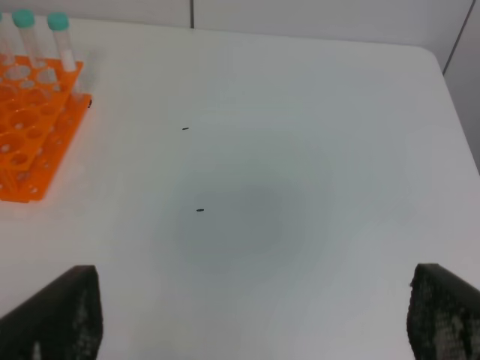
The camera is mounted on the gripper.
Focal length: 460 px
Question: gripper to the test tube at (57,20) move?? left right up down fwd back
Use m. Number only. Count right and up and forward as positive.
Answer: [-0.179, +0.043, +0.406]

